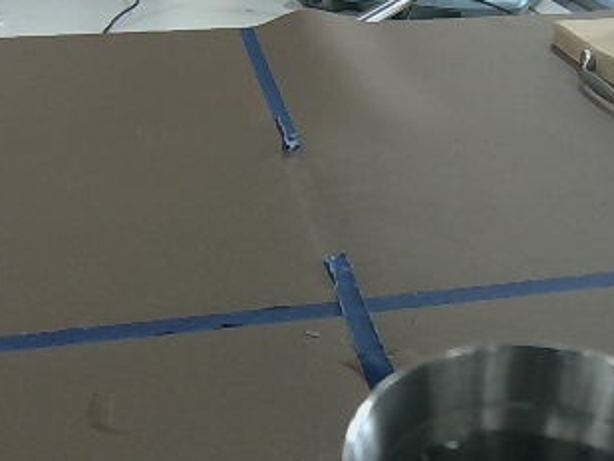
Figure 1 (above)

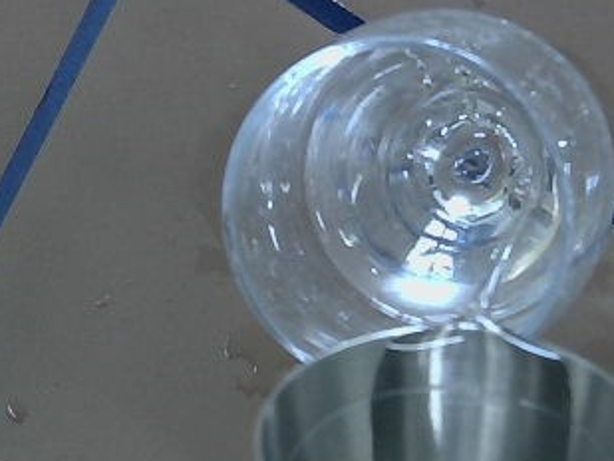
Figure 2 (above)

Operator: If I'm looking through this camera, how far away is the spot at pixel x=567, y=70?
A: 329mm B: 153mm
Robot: A
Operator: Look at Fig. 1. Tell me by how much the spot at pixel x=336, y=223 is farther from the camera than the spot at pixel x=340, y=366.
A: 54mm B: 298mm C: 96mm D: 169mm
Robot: C
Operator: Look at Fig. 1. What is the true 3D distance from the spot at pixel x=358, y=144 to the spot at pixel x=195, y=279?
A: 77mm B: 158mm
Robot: B
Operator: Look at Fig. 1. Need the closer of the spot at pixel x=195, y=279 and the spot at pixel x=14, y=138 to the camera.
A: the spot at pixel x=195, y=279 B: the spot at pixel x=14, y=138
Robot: A
